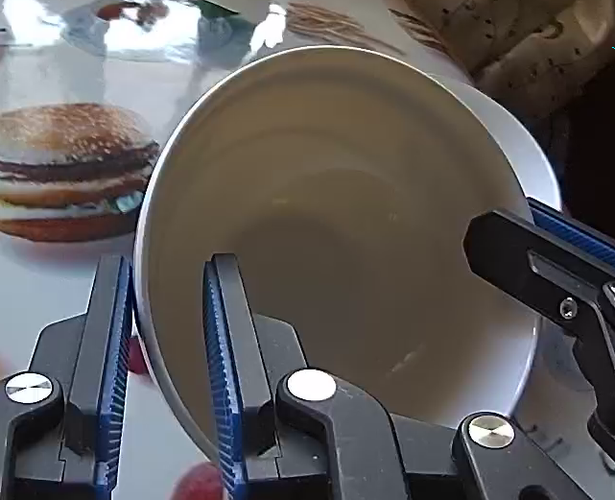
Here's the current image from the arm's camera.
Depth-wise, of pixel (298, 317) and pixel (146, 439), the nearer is pixel (298, 317).
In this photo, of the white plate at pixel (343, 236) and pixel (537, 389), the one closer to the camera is the white plate at pixel (343, 236).
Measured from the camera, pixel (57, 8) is 30.8 centimetres away.
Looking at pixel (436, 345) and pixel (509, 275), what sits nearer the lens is pixel (509, 275).
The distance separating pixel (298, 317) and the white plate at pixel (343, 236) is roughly 2.6 centimetres.
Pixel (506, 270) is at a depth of 14.9 centimetres.
